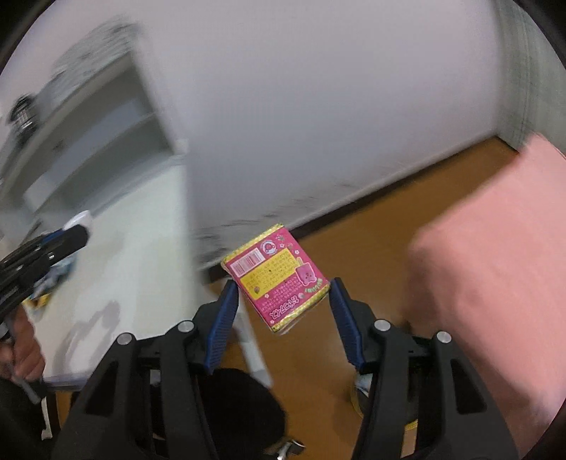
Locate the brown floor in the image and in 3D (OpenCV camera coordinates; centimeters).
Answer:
(371, 241), at (42.3, 4.3, 99.4)

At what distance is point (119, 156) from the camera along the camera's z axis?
477 mm

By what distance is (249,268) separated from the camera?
0.409 feet

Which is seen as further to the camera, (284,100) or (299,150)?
(299,150)

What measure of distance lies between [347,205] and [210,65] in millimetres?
876

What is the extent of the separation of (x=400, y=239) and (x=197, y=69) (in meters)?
1.07

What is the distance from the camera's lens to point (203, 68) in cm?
45.2

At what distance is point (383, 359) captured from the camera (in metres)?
0.06

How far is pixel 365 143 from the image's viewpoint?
34.16 inches

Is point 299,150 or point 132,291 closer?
point 132,291

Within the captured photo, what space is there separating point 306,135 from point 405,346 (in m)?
0.79

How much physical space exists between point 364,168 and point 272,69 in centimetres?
63.7

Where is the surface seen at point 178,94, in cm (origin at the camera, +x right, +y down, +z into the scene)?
(-30.0, -39.1, 47.2)

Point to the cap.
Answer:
(80, 218)

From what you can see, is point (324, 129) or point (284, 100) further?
point (324, 129)

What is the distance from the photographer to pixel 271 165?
78.1 cm

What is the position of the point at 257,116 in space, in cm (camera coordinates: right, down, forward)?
(-8.7, -37.2, 62.9)

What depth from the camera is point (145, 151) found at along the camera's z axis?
513 millimetres

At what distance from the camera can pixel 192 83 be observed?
0.47 m
